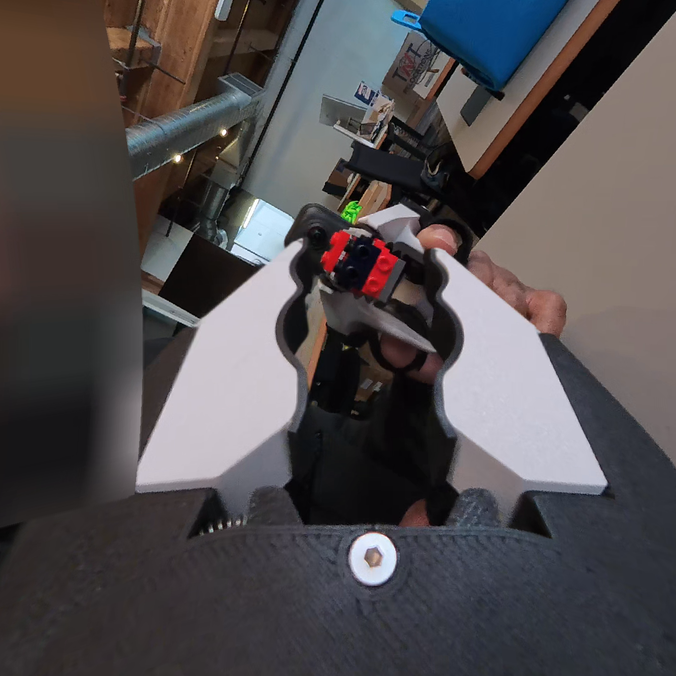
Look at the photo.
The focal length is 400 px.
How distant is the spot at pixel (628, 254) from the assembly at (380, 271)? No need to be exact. Close to 0.2 m.
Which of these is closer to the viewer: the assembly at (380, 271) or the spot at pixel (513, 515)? That's the spot at pixel (513, 515).
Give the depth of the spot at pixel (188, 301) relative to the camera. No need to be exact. Estimated at 2.4 m.
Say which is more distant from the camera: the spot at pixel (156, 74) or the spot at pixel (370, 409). It would be the spot at pixel (156, 74).
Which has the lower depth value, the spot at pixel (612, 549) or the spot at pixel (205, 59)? It's the spot at pixel (612, 549).
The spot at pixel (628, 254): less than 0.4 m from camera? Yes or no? yes
